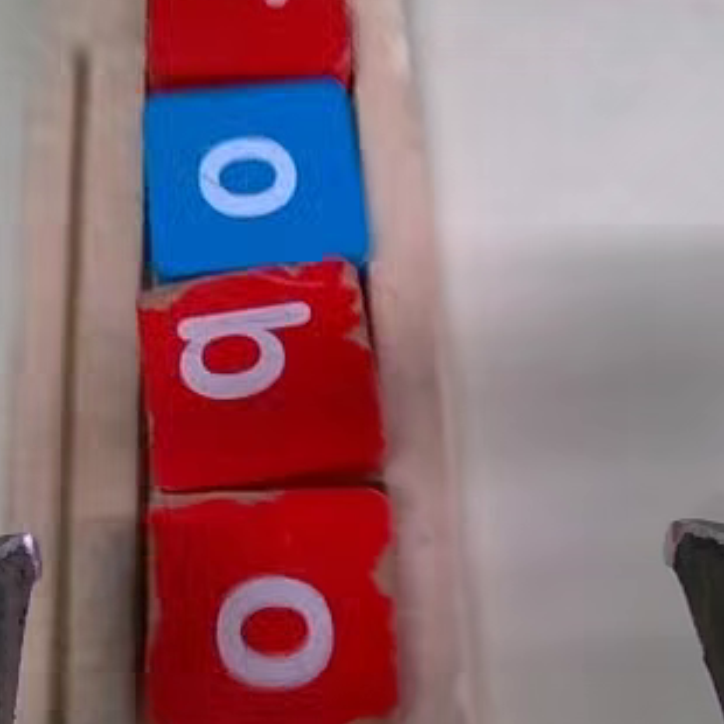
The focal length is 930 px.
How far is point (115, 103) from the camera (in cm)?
14.2
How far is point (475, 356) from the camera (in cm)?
13.1
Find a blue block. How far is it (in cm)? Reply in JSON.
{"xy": [251, 164], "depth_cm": 13.3}
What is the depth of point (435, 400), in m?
0.127
